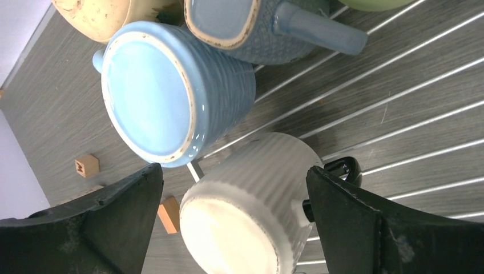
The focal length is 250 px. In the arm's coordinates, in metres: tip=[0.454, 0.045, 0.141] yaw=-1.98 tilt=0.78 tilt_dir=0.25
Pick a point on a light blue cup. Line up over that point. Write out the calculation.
Light blue cup: at (178, 88)
Where the gripper would land: (245, 162)
Offset right in the image ≈ -0.037 m
Offset up in the image ≈ 0.047 m
Image right, in the arm's axes = (cos(yaw), sin(yaw)) = (cos(-1.98), sin(-1.98)) = (-0.398, -0.917)
Image up, in the arm's axes = (-sin(yaw), cos(yaw)) = (0.917, -0.398)
Move = offset right × image right + offset up × image up = -0.037 × (-0.398, -0.917) + 0.047 × (0.917, -0.398) = (0.058, 0.015) m
New position = tip + move = (0.454, 0.045) + (0.058, 0.015) = (0.512, 0.060) m
Distance to move = √(0.058² + 0.015²) = 0.060 m
Lined up already (within 0.02 m)? 0.060 ≥ 0.02, so no
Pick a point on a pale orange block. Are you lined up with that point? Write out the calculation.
Pale orange block: at (168, 208)
Where the gripper would land: (245, 162)
Offset right in the image ≈ -0.192 m
Offset up in the image ≈ -0.150 m
Image right, in the arm's axes = (cos(yaw), sin(yaw)) = (cos(-1.98), sin(-1.98)) = (-0.398, -0.917)
Image up, in the arm's axes = (-sin(yaw), cos(yaw)) = (0.917, -0.398)
Move = offset right × image right + offset up × image up = -0.192 × (-0.398, -0.917) + (-0.150) × (0.917, -0.398) = (-0.061, 0.236) m
New position = tip + move = (0.454, 0.045) + (-0.061, 0.236) = (0.393, 0.281) m
Distance to move = √((-0.061)² + 0.236²) = 0.244 m
Lined up (within 0.02 m)? 0.244 ≥ 0.02, so no
